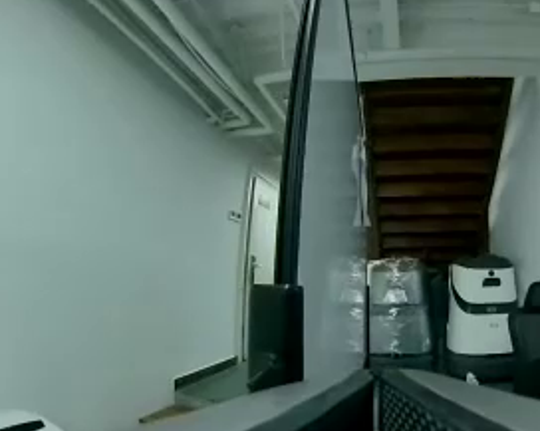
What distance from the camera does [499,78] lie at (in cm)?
176.4

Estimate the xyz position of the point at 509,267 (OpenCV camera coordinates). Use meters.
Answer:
(1.926, 0.445, 1.917)

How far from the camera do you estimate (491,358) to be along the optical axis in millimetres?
1713

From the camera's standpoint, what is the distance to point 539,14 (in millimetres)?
1220

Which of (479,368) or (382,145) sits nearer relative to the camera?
(479,368)

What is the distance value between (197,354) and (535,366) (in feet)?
7.94

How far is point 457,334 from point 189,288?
221.8 centimetres

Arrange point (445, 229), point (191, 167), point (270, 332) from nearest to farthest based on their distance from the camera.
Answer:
point (270, 332), point (191, 167), point (445, 229)

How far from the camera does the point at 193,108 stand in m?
2.62

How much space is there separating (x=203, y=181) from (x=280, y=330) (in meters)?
2.64

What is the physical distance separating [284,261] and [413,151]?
2693 mm

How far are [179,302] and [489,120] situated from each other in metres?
2.96

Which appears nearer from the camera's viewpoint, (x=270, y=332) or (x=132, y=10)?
(x=270, y=332)

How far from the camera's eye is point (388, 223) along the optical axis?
10.449ft

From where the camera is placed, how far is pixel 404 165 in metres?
2.64

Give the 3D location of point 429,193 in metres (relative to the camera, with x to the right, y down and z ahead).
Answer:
(1.601, -0.229, 2.729)

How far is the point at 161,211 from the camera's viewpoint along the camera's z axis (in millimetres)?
2297

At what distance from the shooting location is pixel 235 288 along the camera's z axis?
3070mm

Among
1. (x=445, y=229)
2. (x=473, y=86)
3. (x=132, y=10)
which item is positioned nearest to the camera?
(x=132, y=10)

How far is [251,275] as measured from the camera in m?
3.25

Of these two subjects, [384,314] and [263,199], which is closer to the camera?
[384,314]

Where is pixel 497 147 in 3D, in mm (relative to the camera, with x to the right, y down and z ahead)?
(1985, -630, 2119)

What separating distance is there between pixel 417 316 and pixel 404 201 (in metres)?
1.31
